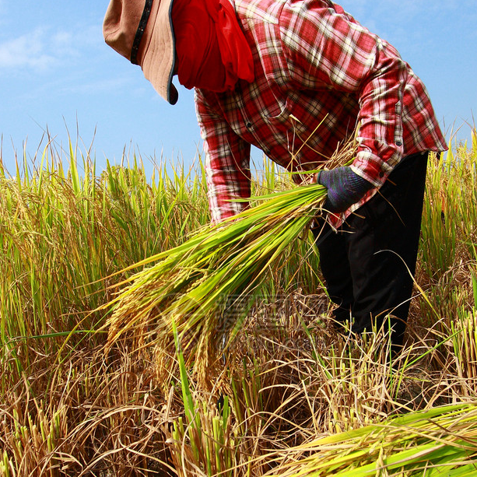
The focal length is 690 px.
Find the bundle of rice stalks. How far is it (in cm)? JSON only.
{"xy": [211, 278], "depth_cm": 161.0}
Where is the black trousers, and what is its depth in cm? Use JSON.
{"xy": [377, 254], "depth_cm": 180.5}
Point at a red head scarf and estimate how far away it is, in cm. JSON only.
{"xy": [208, 38], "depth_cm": 174.9}
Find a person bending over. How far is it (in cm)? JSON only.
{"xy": [296, 117], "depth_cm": 181.8}
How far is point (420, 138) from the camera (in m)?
1.760
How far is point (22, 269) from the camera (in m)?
1.923
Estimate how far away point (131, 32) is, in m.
1.844
